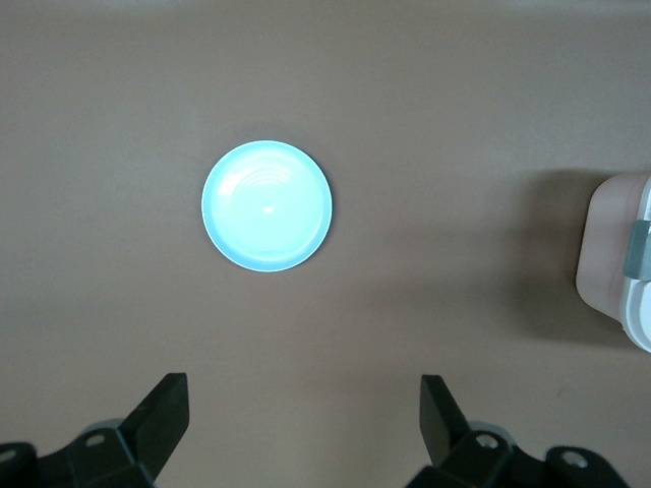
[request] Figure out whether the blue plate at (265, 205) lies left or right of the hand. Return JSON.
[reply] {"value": "left"}
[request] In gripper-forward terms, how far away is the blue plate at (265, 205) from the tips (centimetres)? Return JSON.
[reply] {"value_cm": 41.5}
